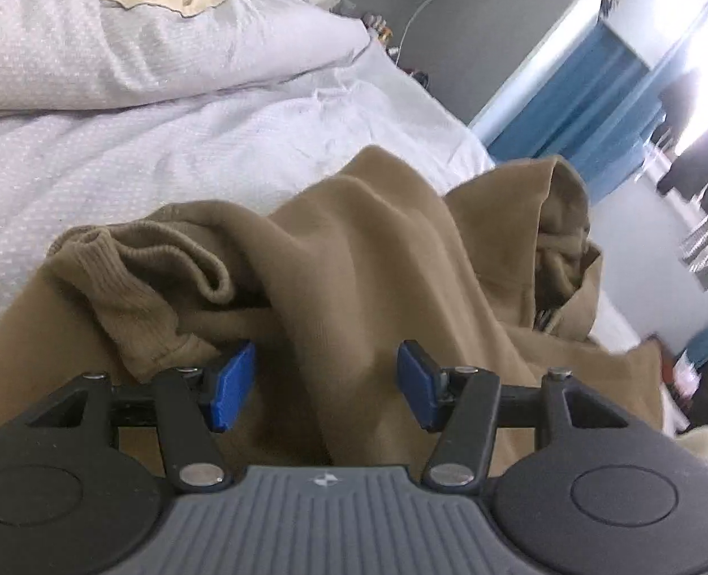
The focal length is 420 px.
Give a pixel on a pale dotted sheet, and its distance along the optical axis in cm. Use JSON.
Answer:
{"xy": [45, 167], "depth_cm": 20.9}

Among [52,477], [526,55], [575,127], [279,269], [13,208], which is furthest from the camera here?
[575,127]

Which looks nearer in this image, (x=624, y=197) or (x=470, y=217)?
(x=470, y=217)

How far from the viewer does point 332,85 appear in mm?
542

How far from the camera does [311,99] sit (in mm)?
489

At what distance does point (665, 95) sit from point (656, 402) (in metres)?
1.804

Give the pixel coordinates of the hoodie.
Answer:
(362, 247)

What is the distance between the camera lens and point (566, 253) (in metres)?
0.571

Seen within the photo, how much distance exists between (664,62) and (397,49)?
1435 mm

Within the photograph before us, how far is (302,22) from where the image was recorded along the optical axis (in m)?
0.433

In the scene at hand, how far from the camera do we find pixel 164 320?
5.27 inches

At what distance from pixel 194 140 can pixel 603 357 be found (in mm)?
434

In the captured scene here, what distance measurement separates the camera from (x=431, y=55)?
4.247ft

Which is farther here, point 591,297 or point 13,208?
point 591,297

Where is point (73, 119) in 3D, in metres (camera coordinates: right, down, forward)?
(-0.209, -0.122, 0.248)

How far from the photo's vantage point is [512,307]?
1.348ft

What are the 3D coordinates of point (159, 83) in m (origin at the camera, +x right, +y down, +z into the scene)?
(-0.154, -0.160, 0.283)

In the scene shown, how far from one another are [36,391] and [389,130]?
1.912ft

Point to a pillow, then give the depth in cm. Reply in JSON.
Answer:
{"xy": [74, 43], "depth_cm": 21.0}

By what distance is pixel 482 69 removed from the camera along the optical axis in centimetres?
126.3
